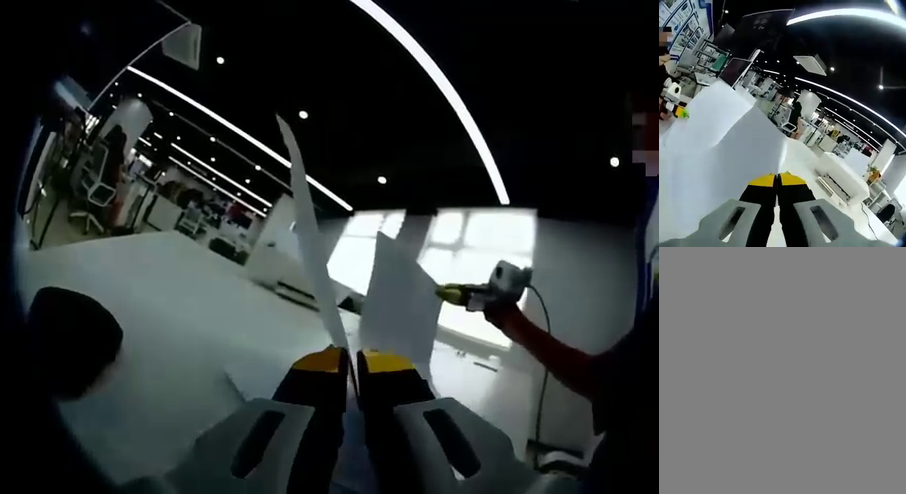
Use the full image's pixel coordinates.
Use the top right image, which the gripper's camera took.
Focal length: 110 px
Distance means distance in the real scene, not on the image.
The direct distance between the point at <819, 42> and the point at <836, 136> works out to 4.53 meters.
The point at <701, 51> appears at a camera distance of 2.80 meters.
Looking through the camera, the point at <857, 108> is about 4.30 meters away.
The estimated depth of the point at <795, 185> from the camera is 0.08 meters.
The point at <764, 109> is at a depth of 5.19 meters.
Between the point at <809, 130> and the point at <836, 136>, the greater distance from the camera belongs to the point at <836, 136>.
In camera coordinates, the point at <819, 42> has a depth of 2.13 meters.
